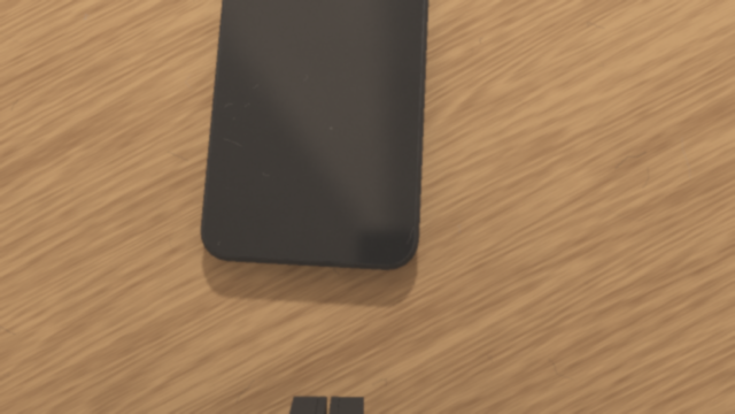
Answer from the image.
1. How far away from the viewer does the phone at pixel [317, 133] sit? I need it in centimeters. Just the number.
15.0
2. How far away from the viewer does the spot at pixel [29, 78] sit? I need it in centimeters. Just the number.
16.6
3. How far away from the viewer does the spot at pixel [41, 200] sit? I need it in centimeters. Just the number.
16.0
